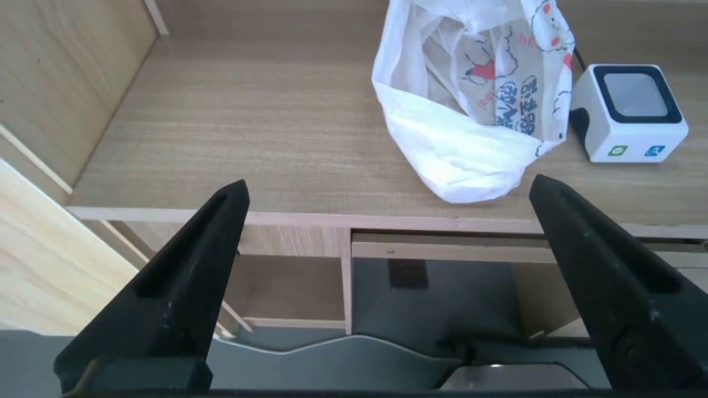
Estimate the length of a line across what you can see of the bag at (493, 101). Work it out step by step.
Real size ≈ 20.9 cm
Edge pixels: (381, 101), (569, 101)
Size in the image = 569 − 381 = 188 px
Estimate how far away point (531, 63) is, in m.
0.483
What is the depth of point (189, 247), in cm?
9.9
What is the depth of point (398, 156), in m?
0.446
